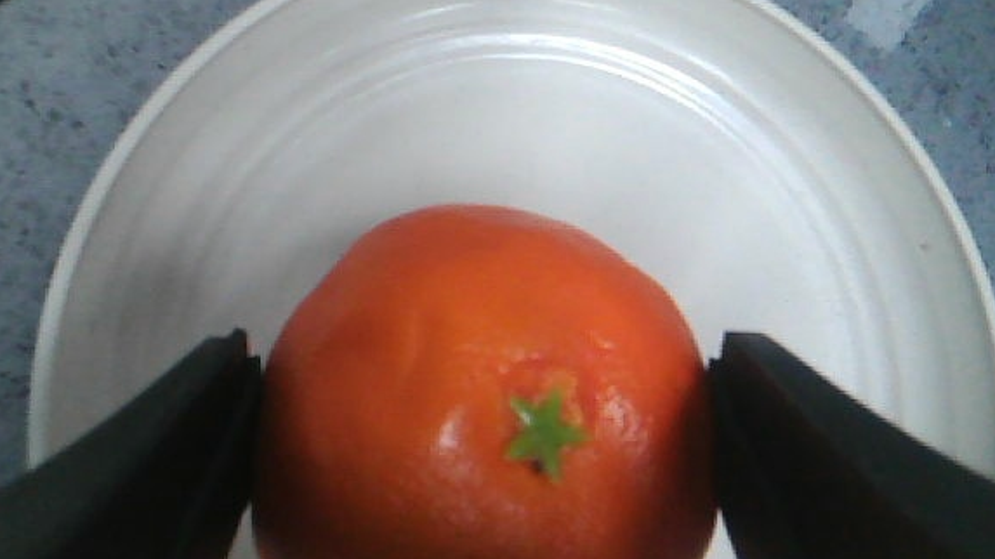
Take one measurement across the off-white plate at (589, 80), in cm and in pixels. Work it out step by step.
Physical size ≈ 19.0 cm
Edges: (91, 190), (957, 210)
Size in the image = √((957 − 91)² + (210 − 190)²) = 866 px
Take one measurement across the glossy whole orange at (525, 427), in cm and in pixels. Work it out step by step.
Physical size ≈ 5.7 cm
Edges: (263, 427), (709, 427)
Size in the image = 709 − 263 = 446 px
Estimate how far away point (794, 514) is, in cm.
9.1
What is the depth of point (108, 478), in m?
0.077
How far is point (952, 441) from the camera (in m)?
0.201
